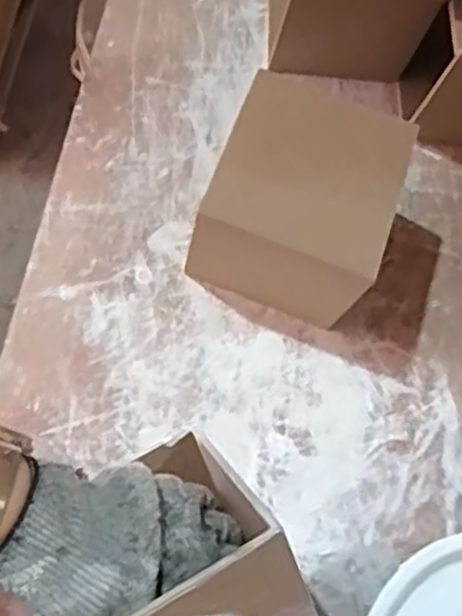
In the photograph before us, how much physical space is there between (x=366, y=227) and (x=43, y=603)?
25.0cm

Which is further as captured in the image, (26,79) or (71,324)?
(26,79)

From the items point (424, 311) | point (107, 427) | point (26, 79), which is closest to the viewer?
point (107, 427)

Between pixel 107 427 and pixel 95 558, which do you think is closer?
pixel 95 558

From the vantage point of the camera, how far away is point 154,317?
0.515 m

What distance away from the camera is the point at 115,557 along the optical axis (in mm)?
355

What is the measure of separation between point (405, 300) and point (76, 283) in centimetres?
23.4

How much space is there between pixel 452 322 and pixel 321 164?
0.177 meters

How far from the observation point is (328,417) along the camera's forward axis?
0.514m

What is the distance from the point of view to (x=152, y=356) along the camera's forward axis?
1.667 feet

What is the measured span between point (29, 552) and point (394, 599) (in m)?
0.210

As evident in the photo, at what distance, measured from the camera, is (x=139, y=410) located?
49.8cm

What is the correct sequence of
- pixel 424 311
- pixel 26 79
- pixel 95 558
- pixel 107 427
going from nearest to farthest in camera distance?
pixel 95 558 → pixel 107 427 → pixel 424 311 → pixel 26 79

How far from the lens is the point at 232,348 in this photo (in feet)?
1.698

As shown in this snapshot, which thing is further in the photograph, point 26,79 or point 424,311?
point 26,79

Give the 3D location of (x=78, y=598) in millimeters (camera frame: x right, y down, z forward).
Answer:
(-67, 122, 343)

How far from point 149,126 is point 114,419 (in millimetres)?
219

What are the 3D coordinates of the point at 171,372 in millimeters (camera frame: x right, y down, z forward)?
(-41, 41, 507)

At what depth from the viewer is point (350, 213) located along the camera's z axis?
0.430 m

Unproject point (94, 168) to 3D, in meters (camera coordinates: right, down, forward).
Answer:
(-0.103, -0.105, 0.539)

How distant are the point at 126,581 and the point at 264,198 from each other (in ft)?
0.683

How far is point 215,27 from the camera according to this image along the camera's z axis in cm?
59.2

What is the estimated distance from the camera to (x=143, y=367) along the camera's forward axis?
506mm
